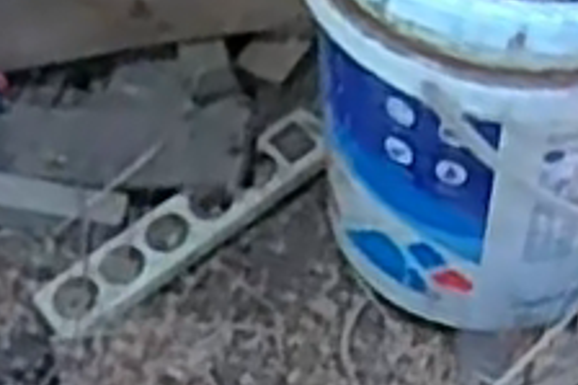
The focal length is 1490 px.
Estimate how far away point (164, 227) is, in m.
1.206
